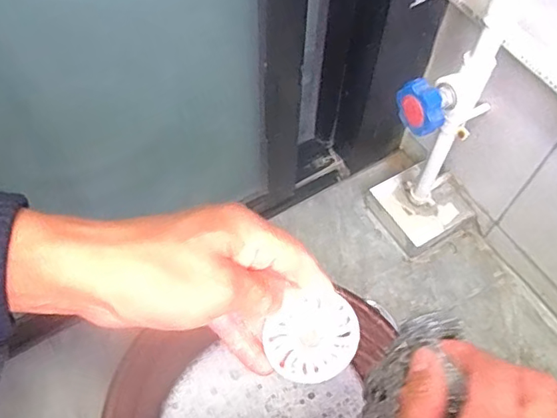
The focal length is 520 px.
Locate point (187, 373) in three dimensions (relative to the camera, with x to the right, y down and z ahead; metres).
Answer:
(-0.106, 0.193, 0.612)

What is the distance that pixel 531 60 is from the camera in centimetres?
48.9

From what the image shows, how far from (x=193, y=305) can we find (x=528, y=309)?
1.848ft

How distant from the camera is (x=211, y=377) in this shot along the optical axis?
61.0cm

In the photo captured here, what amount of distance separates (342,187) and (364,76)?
0.598 feet

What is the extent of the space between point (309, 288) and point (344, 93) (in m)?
0.408

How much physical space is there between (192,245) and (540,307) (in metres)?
0.580

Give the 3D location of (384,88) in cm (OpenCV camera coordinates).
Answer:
(13.0, -14.7, 64.4)

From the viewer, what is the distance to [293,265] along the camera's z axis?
30.7 cm

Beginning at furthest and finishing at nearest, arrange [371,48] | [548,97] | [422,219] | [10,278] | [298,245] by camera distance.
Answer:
[422,219] → [371,48] → [548,97] → [298,245] → [10,278]

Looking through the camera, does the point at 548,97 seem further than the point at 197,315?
Yes

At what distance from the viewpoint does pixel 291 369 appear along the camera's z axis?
0.324 metres

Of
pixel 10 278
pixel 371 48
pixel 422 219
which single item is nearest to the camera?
pixel 10 278

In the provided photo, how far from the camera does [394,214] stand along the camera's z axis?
0.708 metres

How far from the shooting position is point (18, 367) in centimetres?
63.6

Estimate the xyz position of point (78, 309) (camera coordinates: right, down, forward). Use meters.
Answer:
(-0.102, 0.051, 0.265)

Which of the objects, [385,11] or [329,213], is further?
[329,213]

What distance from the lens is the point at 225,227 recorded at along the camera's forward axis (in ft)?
0.885

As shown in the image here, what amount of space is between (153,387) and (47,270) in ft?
1.246

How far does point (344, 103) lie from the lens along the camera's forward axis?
0.683m

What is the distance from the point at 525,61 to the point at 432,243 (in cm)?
29.2

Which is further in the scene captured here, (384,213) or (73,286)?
(384,213)

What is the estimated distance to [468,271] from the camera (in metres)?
0.709
